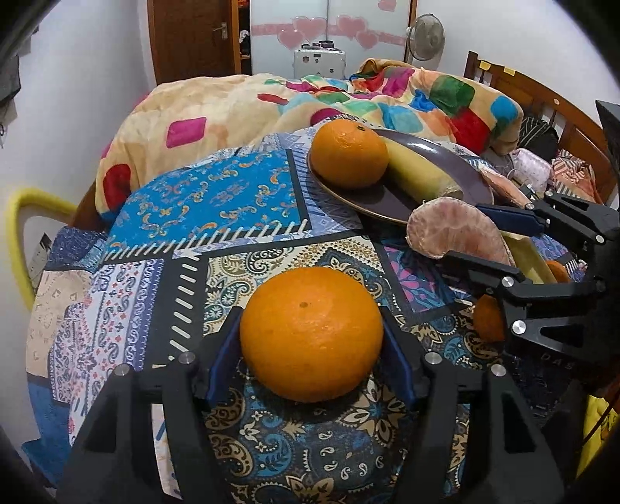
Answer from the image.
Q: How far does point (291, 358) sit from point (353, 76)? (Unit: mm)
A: 1273 millimeters
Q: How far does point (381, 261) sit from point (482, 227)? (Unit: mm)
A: 75 millimeters
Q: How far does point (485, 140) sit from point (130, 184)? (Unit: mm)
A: 918 millimeters
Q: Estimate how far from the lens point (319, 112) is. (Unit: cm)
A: 40.1 centimeters
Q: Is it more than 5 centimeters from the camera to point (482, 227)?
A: yes
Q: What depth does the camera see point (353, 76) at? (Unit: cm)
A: 94.9 centimeters
